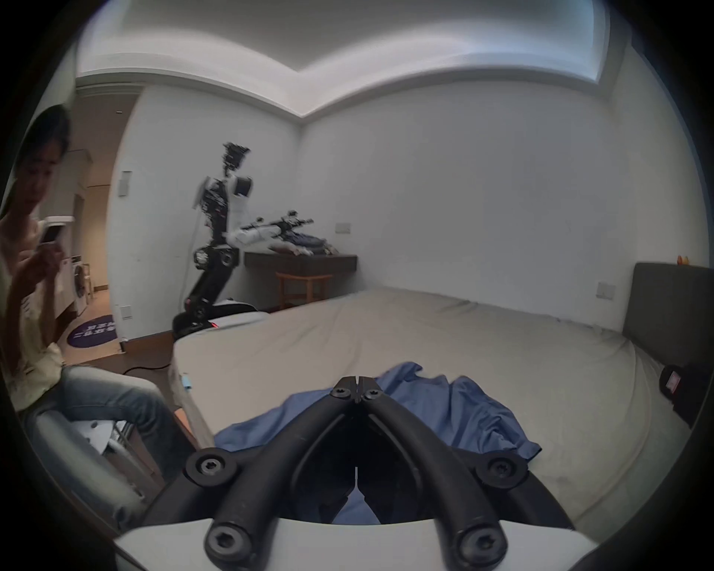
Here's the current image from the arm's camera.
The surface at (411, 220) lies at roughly 1521 millimetres from the camera.
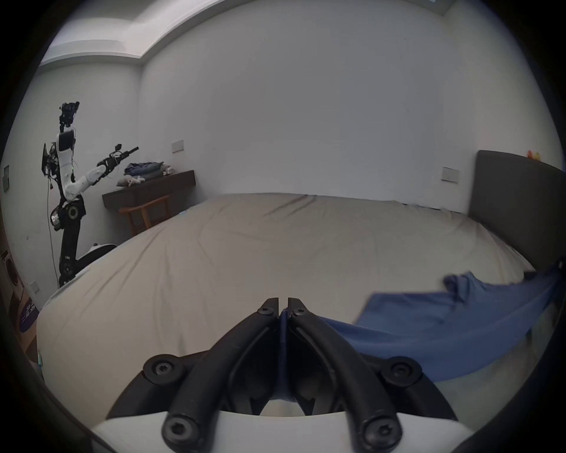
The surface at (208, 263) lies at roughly 450 millimetres from the camera.
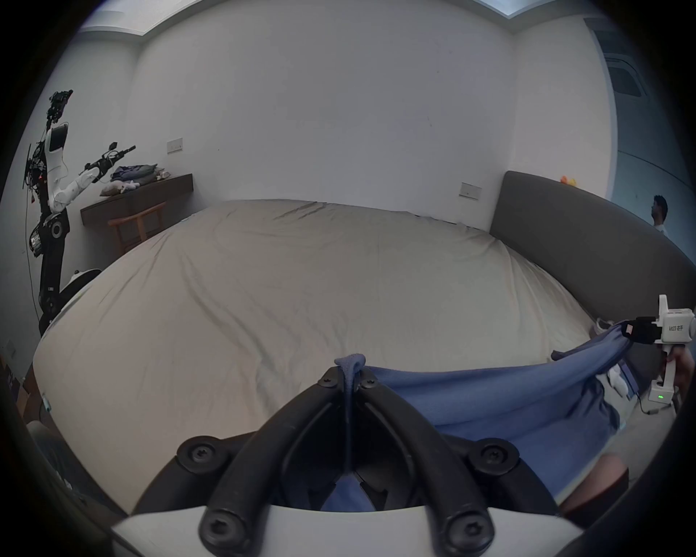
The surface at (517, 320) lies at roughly 440 millimetres from the camera.
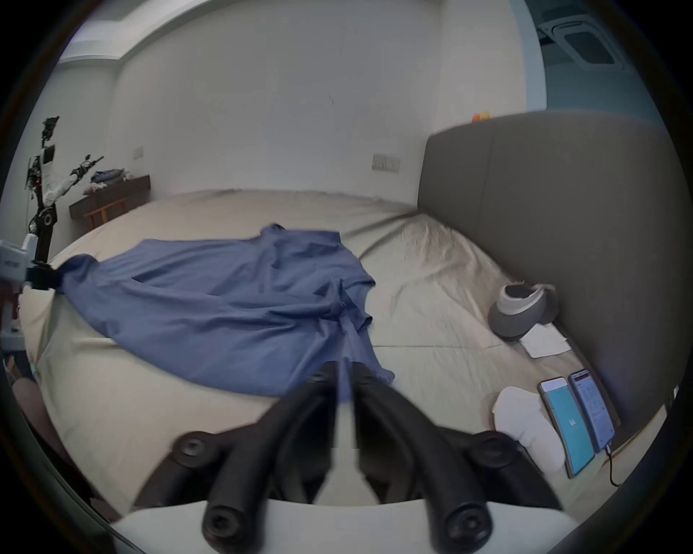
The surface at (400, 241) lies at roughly 581 millimetres from the camera.
